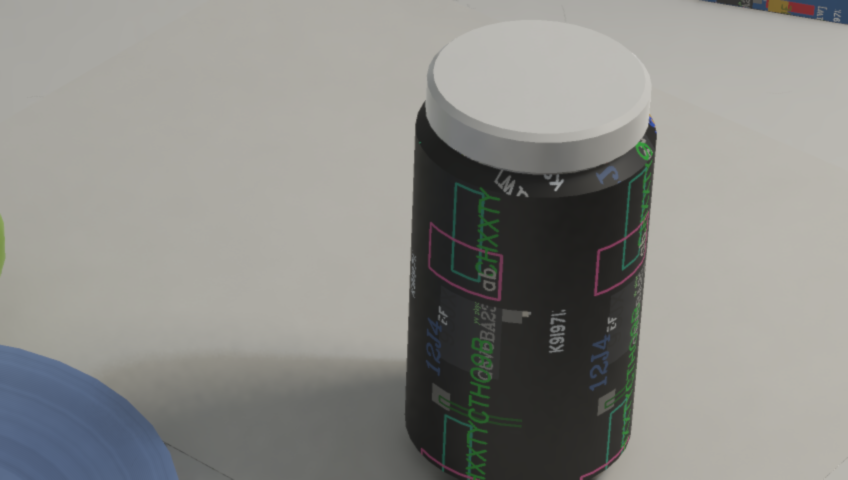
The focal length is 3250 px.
**How far from the camera would you say the jar at (x=528, y=252) is, in mm?**
Roughly 1001 mm.

**How far from the camera would you say pixel (x=653, y=251) is, in mm?**
Roughly 1179 mm.

**How far from the camera would you say pixel (x=441, y=361) is, in mm?**
Roughly 1039 mm.

**How far from the camera would you say pixel (x=734, y=337) is, in mm?**
Roughly 1138 mm.

